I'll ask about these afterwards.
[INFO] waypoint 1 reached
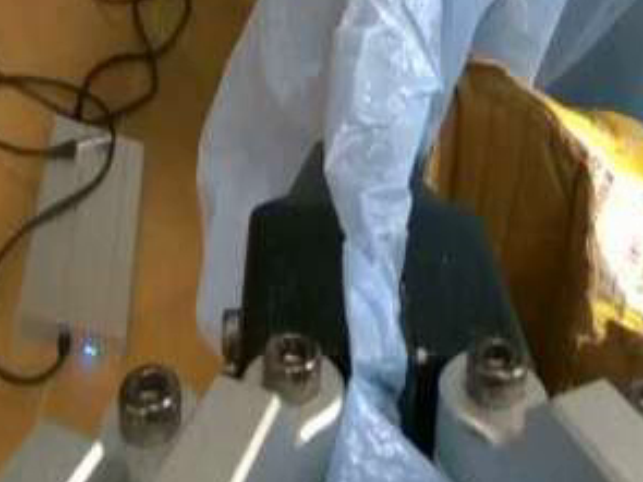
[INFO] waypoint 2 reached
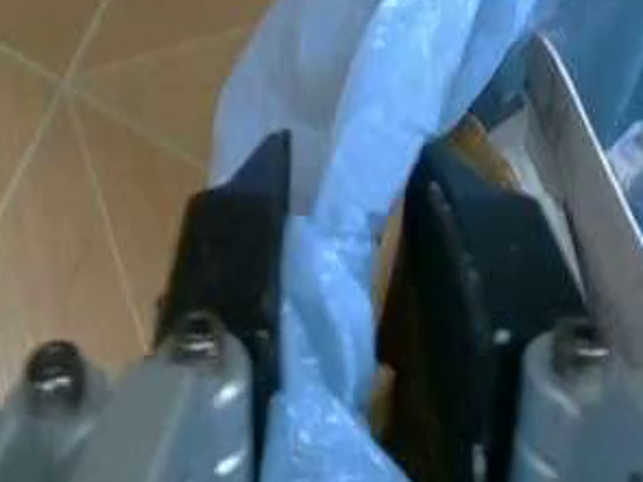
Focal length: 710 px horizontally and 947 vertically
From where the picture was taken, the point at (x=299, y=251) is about 105 millimeters away.
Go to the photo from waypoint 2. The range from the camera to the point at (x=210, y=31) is 413 millimeters.
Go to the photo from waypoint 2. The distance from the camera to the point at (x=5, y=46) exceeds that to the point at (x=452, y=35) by 250 millimeters.
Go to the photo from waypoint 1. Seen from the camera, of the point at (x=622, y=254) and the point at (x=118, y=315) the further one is the point at (x=118, y=315).
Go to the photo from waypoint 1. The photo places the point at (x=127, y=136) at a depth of 1084 millimeters.
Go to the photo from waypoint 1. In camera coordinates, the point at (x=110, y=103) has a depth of 1097 millimeters.
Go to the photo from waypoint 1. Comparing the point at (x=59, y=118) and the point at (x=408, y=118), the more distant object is the point at (x=59, y=118).
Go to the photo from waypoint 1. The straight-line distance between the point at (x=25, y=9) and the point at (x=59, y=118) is 210 millimeters.
